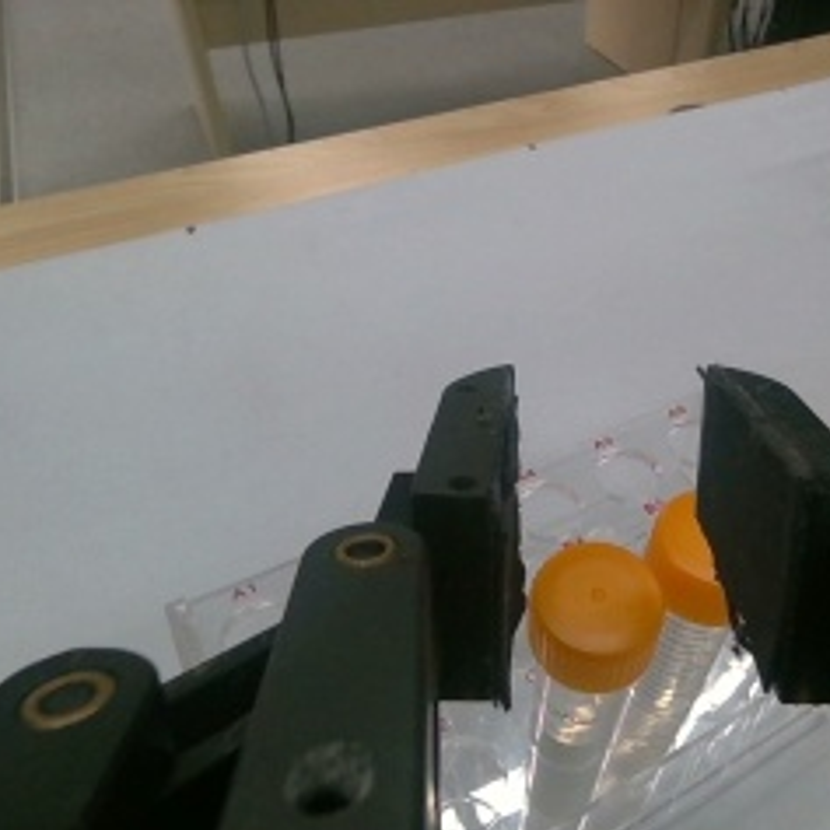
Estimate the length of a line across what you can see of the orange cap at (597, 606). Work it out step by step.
Actual size: about 2.2 cm
Edges: (597, 544), (597, 691)
Apparent size = 691 - 544 = 147 px
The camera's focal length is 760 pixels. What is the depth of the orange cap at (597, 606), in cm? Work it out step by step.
Depth = focal length * actual size / apparent size = 760 * 2.2 / 147 = 11.4 cm
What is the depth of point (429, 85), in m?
1.98
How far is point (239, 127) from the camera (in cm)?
158.8
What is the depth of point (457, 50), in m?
2.13
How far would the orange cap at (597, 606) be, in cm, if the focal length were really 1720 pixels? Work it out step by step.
Depth = focal length * actual size / apparent size = 1720 * 2.2 / 147 = 25.7 cm
